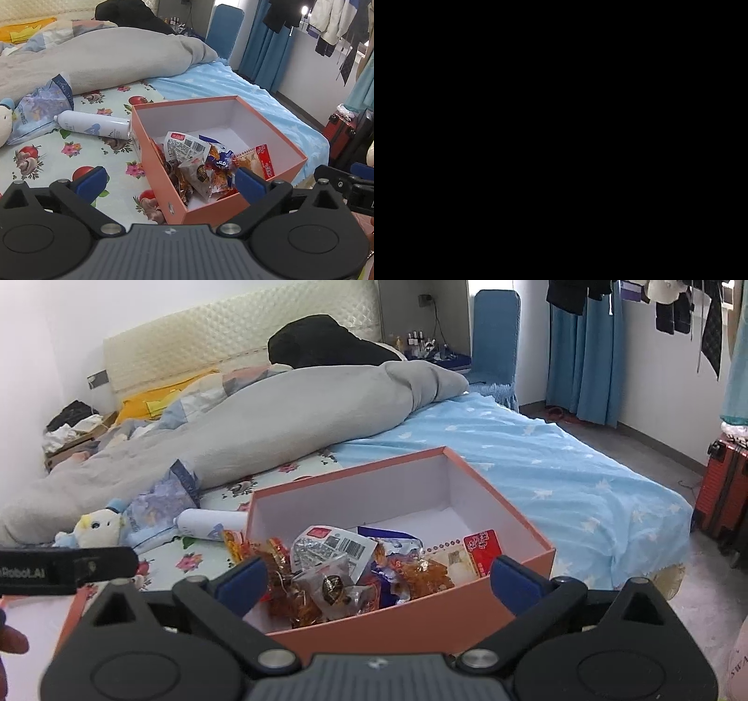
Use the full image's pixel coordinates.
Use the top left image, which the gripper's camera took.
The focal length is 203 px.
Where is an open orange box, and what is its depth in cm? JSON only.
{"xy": [283, 138], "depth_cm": 46.4}
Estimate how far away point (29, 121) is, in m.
0.482
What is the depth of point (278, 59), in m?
2.107
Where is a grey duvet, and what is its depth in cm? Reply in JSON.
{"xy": [77, 60], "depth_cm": 74.3}
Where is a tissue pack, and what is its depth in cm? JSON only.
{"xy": [42, 108], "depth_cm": 51.2}
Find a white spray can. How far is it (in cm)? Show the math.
Location: (93, 127)
Opposite edges: (90, 134), (93, 113)
Size in pixels = sqrt((93 - 90)**2 + (134 - 113)**2) = 21 px
True size ~ 5.8 cm
Depth = focal length * true size / size in pixels = 203 * 5.8 / 21 = 56.1 cm
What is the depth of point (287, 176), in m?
0.379
